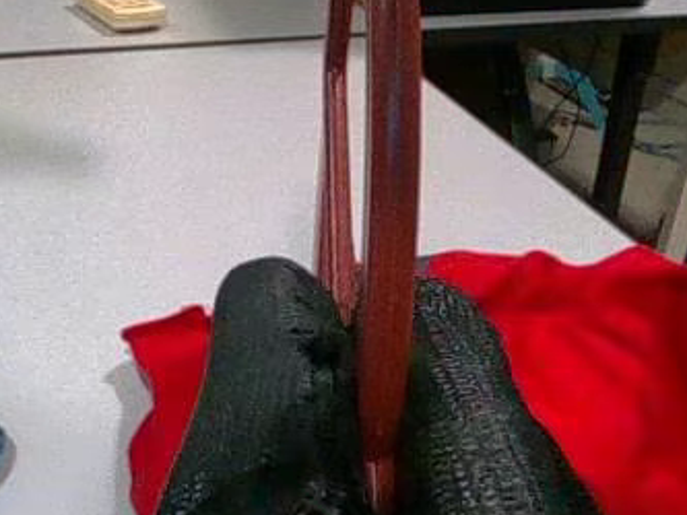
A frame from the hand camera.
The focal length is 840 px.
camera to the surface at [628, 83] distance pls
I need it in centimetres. 88.4 cm
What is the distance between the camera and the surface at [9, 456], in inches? 10.4 in
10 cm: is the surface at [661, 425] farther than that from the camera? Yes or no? Yes
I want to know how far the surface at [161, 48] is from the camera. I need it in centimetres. 68.0 cm
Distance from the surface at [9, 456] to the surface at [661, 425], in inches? 7.6 in
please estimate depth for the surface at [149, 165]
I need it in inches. 18.3 in
